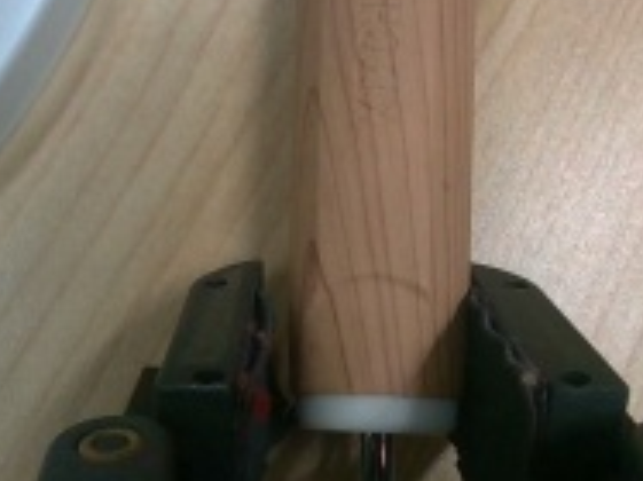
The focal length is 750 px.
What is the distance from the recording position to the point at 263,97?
114mm

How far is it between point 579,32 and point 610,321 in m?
0.04

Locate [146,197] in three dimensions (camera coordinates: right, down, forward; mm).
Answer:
(-26, -6, 111)

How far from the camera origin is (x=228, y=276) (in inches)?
3.65

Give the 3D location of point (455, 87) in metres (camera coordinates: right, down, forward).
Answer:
(0.016, -0.018, 0.090)

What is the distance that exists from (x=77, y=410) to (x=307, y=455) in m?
0.04

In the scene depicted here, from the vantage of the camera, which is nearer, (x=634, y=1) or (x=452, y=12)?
(x=452, y=12)

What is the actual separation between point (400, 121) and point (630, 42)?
0.05m

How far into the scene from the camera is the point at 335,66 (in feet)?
0.29

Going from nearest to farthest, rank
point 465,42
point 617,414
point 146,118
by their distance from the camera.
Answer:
point 617,414 → point 465,42 → point 146,118

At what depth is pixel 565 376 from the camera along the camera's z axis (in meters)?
0.07

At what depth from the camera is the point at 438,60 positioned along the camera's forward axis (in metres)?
0.09

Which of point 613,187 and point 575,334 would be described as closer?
point 575,334

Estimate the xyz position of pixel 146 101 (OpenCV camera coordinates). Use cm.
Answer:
(-2.6, -2.1, 11.3)

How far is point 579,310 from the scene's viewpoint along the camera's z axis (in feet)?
0.38

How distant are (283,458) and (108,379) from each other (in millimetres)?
29

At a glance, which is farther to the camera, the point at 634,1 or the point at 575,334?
the point at 634,1

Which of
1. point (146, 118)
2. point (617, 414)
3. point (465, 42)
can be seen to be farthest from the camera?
point (146, 118)

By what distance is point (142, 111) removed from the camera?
11.2cm

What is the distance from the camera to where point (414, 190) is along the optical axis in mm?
87

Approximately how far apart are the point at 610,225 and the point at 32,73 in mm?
89

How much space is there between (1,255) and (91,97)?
2.7 cm

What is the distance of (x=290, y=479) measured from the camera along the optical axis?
4.09 inches
